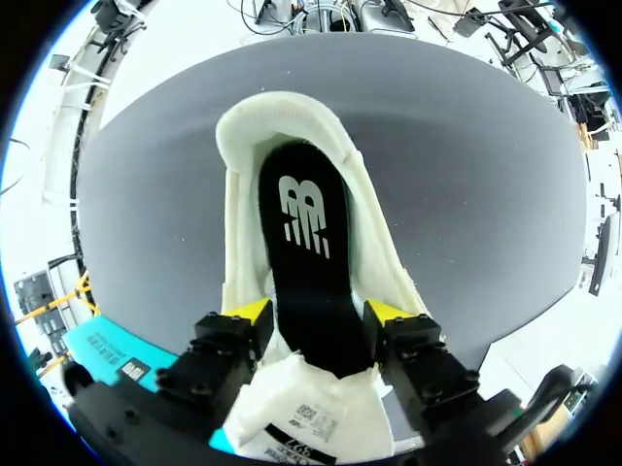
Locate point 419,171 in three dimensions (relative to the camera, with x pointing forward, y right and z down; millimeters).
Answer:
(163, 94, -52)

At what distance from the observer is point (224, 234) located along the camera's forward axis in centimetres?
18.5

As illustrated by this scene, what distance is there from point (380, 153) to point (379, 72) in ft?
0.301

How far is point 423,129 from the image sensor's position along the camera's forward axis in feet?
0.517

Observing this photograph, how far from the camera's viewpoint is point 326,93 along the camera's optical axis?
0.161 meters

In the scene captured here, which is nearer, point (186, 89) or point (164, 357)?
point (186, 89)

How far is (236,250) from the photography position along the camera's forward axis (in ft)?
0.348

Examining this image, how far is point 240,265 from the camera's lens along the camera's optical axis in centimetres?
10.8

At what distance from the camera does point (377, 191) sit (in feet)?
0.555

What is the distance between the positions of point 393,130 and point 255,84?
0.143m

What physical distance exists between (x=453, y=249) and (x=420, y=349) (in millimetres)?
147

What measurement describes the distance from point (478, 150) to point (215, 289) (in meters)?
0.320

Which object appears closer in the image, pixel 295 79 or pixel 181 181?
pixel 295 79

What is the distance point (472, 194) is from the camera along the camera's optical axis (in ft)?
0.529

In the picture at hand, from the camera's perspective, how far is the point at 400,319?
79mm

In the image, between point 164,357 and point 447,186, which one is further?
point 164,357

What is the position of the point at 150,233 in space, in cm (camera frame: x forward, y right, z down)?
(19.5, -20.6, 0.6)

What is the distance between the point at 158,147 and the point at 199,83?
3.60 inches

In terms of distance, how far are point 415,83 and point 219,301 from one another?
311 mm

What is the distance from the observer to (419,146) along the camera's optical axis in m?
0.160

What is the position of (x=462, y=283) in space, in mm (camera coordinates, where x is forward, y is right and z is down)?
(174, 158, 59)
